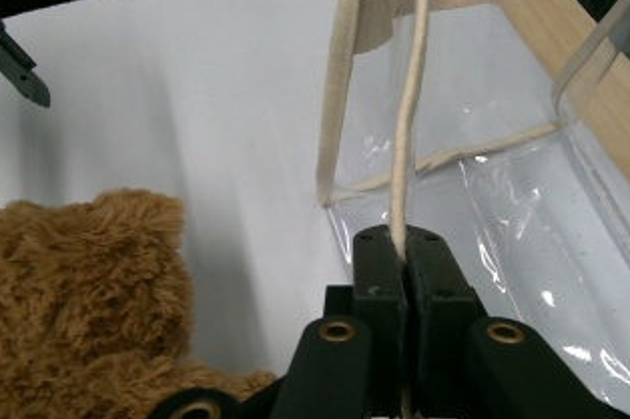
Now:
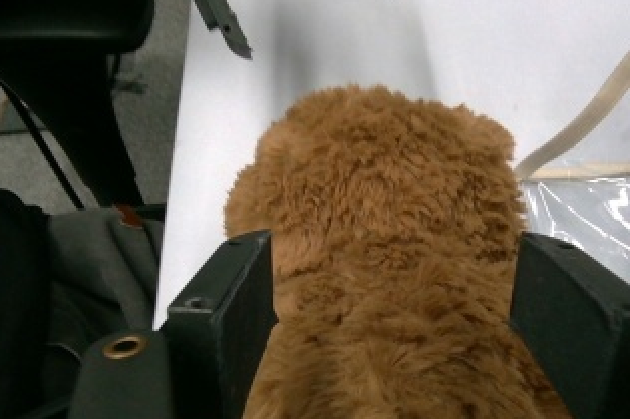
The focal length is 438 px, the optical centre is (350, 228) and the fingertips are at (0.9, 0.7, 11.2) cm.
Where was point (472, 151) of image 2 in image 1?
[93, 251]
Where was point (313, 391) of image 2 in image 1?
out of view
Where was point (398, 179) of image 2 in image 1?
out of view
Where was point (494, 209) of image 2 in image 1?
[109, 304]
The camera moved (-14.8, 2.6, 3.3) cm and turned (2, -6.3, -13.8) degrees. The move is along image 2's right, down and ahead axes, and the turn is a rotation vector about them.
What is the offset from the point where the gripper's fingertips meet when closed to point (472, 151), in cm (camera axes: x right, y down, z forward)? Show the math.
Match in image 1: (93, 251)
Lens distortion: small
Corrected for the turn = (93, 251) rotated by (-2, 6.3, 13.8) degrees = (154, 211)
Shift in x = 154 - 472 = -318 px
Pixels from centre = 154 - 350 = -196 px
Depth = (focal length · move right - pixels from centre · move ahead) / shift = (438 · (-14.8) - (-196) · 3.3) / (-318) = (-6482.4 - (-646.8)) / (-318) = -5835.6 / (-318) = 18.4 cm
Right of the camera = (x - centre x) · depth / focal length = (472 - 350) · 18.4 / 438 = 5.1 cm
Down from the camera = (y - centre y) · depth / focal length = (151 - 228) · 18.4 / 438 = -3.2 cm
From the fingertips = (right, down, depth) - fingertips = (5.1, -3.2, 18.4) - (0.9, 0.7, 11.2) = (4.2, -3.9, 7.2) cm
Is that point where the fingertips would close? no
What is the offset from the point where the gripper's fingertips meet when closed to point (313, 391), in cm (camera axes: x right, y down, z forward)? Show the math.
Match in image 1: out of view, so can't triangulate
Estimated depth ≈ 12.8 cm
Right of the camera = (x - centre x) · depth / focal length = (313 - 350) · 12.8 / 438 = -1.1 cm
Down from the camera = (y - centre y) · depth / focal length = (391 - 228) · 12.8 / 438 = 4.8 cm
From the fingertips = (right, down, depth) - fingertips = (-1.1, 4.8, 12.8) - (0.9, 0.7, 11.2) = (-2.0, 4.1, 1.6) cm
Is that point where the fingertips would close? no
